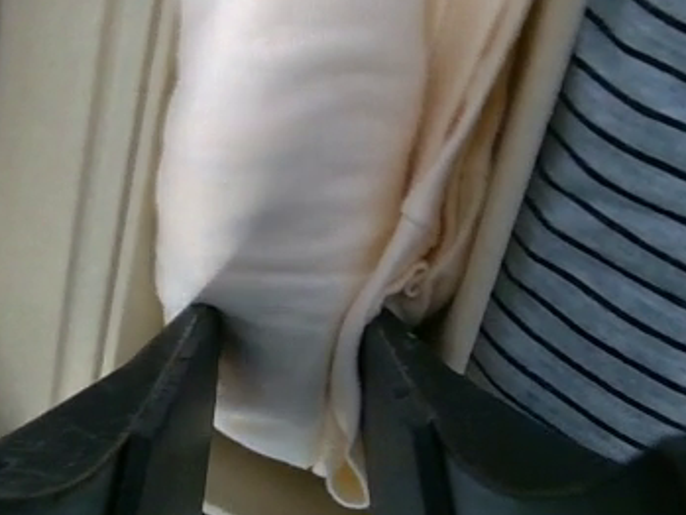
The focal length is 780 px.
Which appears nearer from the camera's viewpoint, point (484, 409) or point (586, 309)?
point (484, 409)

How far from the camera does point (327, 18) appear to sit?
111mm

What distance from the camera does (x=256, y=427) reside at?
142 mm

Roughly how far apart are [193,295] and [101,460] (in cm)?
6.0

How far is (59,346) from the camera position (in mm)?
149

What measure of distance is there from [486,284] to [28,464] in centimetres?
7.9

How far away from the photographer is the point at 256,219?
0.404 ft

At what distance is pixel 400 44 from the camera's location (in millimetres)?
115

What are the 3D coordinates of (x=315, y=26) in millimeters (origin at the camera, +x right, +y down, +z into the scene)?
(-4, -34, 111)

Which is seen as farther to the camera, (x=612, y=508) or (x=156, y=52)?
(x=156, y=52)

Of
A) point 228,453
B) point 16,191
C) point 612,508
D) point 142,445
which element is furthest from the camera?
point 228,453

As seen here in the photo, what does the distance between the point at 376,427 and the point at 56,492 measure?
71 millimetres

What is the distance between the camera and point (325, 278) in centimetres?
12.8

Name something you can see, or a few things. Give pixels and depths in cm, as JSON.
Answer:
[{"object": "underwear", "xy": [293, 77], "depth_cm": 11.3}]

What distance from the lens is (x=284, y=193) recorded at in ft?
0.397

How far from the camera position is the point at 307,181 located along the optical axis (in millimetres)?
120

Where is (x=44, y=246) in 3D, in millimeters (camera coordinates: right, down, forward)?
(-55, -2, 140)

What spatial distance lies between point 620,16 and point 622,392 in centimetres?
5.6
